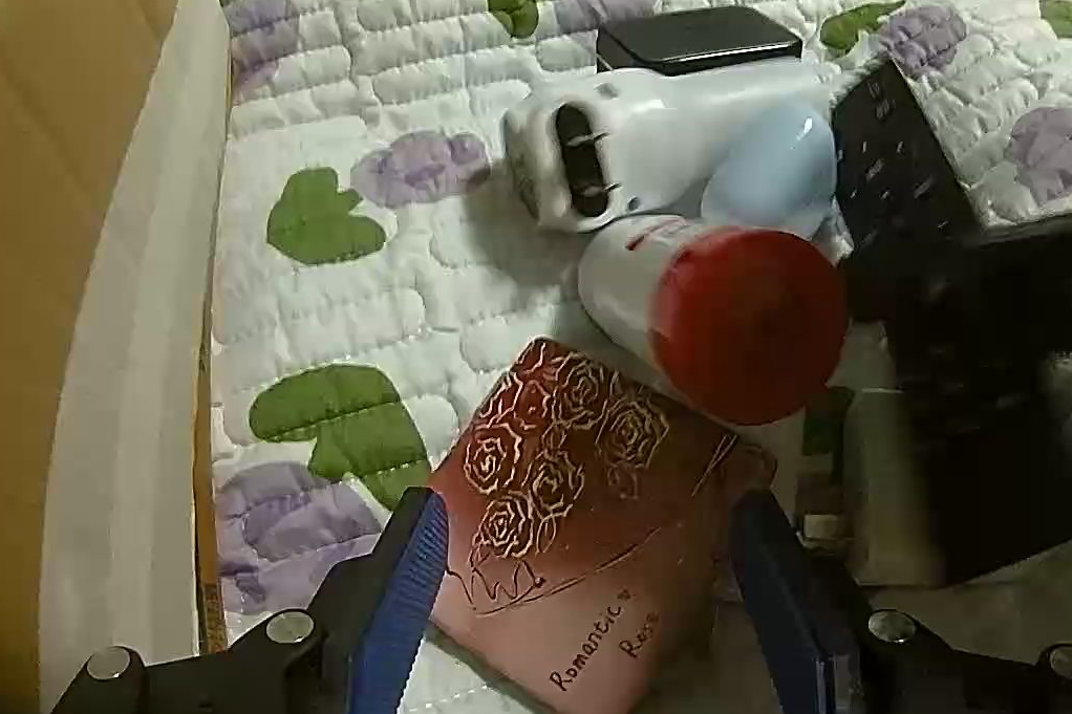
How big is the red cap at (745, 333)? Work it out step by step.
Actual span ~ 3.7 cm
Edge pixels: (724, 419), (771, 230)
Span in pixels = sqrt((771 - 724)**2 + (419 - 230)**2) = 195 px
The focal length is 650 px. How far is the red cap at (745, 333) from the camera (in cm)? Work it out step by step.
Distance = focal length * actual span / span in pixels = 650 * 3.7 / 195 = 12.3 cm
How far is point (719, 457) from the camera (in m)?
0.131
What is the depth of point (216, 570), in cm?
12.6
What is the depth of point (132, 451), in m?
0.087
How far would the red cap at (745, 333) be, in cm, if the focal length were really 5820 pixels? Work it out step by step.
Distance = focal length * actual span / span in pixels = 5820 * 3.7 / 195 = 110.4 cm
